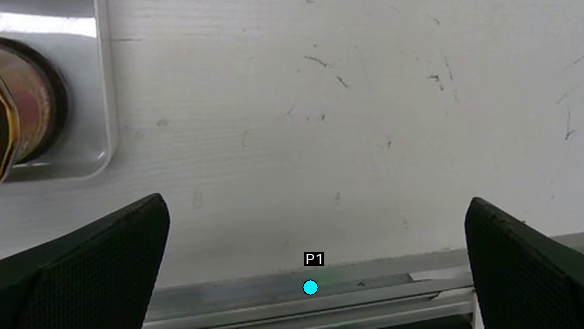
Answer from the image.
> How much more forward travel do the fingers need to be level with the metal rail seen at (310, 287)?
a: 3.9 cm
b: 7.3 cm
b
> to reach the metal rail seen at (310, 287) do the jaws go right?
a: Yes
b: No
b
